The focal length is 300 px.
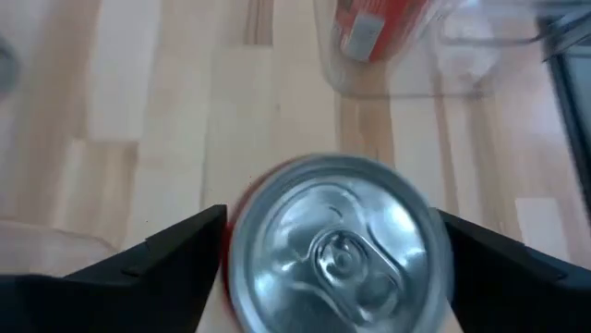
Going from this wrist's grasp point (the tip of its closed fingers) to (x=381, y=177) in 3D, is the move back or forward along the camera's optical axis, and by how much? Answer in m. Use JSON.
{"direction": "back", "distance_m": 0.027}

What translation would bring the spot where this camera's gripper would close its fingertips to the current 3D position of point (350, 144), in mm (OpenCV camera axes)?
(27, -37, 104)

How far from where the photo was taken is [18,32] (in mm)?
216

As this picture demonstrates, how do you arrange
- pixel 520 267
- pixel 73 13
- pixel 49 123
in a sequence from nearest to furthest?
pixel 520 267 < pixel 49 123 < pixel 73 13

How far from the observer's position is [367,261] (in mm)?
78

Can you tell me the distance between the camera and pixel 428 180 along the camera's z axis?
0.695ft

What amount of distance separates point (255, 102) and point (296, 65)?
0.146 ft

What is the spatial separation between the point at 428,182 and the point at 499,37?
0.150m

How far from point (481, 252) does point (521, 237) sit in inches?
6.79

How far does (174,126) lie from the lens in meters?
0.207

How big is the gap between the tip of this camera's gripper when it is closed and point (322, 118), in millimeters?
122

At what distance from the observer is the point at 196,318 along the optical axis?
0.273 feet

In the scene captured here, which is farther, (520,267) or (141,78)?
(141,78)

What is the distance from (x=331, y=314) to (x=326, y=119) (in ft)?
0.528

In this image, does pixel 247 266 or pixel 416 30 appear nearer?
pixel 247 266

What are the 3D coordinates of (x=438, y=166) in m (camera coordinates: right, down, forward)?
(0.101, -0.002, 0.215)

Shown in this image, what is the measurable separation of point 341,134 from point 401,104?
54 millimetres

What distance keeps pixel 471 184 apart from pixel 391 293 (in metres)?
0.171

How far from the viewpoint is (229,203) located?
196 mm

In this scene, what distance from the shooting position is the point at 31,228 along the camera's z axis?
18.2 cm

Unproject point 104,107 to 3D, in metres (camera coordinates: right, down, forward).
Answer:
(-0.135, -0.043, 0.206)

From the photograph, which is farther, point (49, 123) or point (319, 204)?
point (49, 123)

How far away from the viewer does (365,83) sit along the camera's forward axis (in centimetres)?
22.7

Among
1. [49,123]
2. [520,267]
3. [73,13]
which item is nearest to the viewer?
[520,267]

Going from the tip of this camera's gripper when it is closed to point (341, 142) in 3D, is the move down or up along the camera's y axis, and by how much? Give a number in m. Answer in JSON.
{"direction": "up", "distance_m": 0.038}

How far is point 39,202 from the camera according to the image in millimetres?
186

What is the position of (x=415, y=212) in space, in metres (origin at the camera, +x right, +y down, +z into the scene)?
(0.032, 0.012, 0.082)
